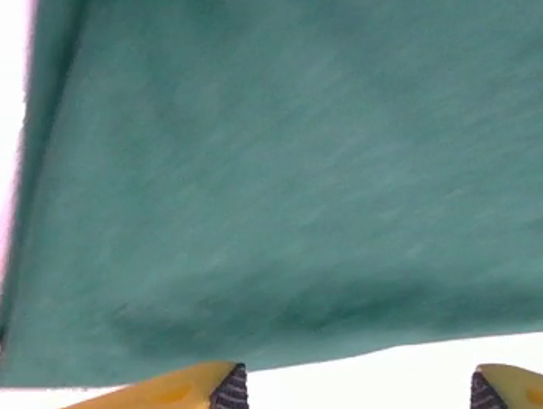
Straight-line distance, the spot at pixel [5, 275] to the green t-shirt at [395, 76]: 12.4 cm.
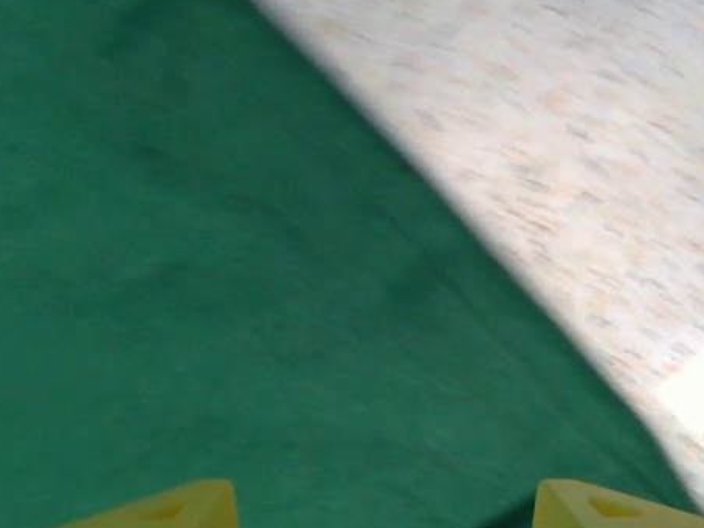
Straight-line distance, the spot at pixel [365, 491] to the green cloth at [110, 217]: 16.0 cm.
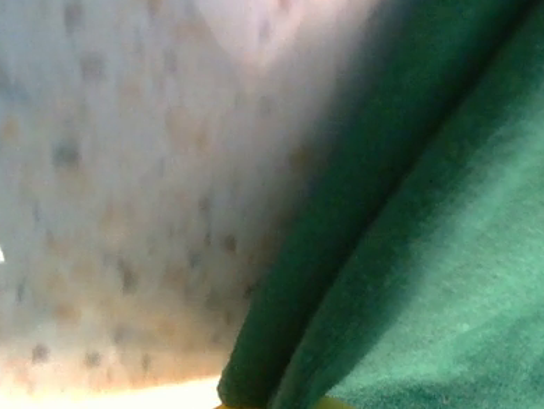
Straight-line distance, the spot at pixel [520, 161] to the green cloth at [488, 244]: 2.4 cm.
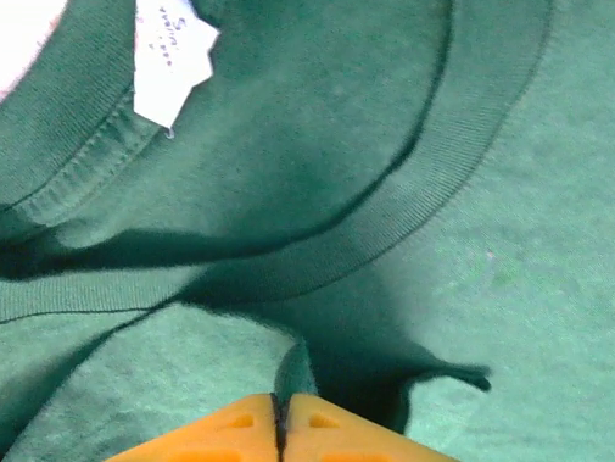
Straight-line distance, the spot at pixel [205, 234] to the spot at pixel [420, 421]: 14.0 cm.
